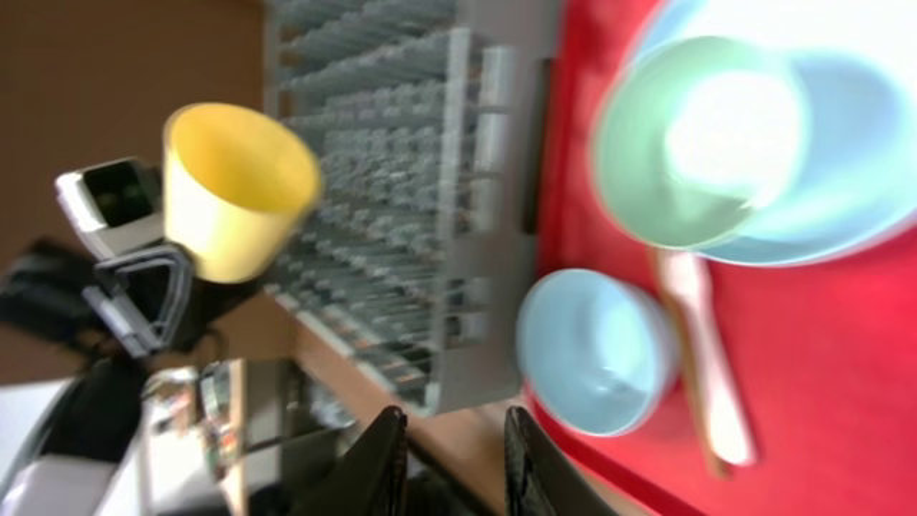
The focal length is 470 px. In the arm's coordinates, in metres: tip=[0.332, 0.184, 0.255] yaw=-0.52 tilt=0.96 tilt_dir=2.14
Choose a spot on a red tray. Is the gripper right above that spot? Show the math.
Red tray: pixel (817, 320)
Spot straight below the gripper: (821, 310)
Error right in the picture ≈ -0.001 m
Error up in the picture ≈ -0.005 m
Picture right, in the arm's axes = (cos(yaw), sin(yaw)) = (cos(-0.52), sin(-0.52)) = (0.868, -0.497)
Picture up, in the arm's axes = (-sin(yaw), cos(yaw)) = (0.497, 0.868)
Move = error right · picture right + error up · picture up = -0.001 · (0.868, -0.497) + (-0.005) · (0.497, 0.868) = (-0.003, -0.004) m
New position = tip + move = (0.332, 0.184) + (-0.003, -0.004) = (0.329, 0.180) m
Length of the move = √((-0.003)² + (-0.004)²) = 0.005 m
Lined up (within 0.02 m)? 0.005 < 0.02, so yes
